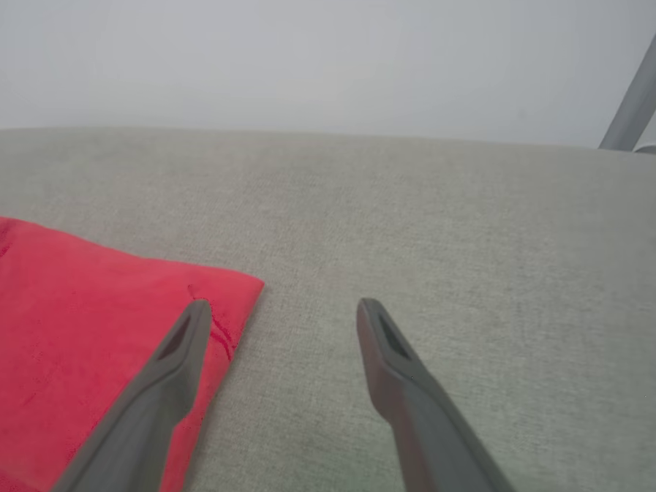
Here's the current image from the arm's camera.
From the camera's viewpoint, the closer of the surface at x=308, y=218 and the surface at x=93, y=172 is the surface at x=308, y=218.
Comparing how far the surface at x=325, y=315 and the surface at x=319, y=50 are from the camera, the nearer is the surface at x=325, y=315.
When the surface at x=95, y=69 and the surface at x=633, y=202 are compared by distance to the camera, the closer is the surface at x=633, y=202.
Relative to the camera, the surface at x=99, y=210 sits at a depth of 296 mm.
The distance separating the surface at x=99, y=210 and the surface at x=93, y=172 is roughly 84 mm.
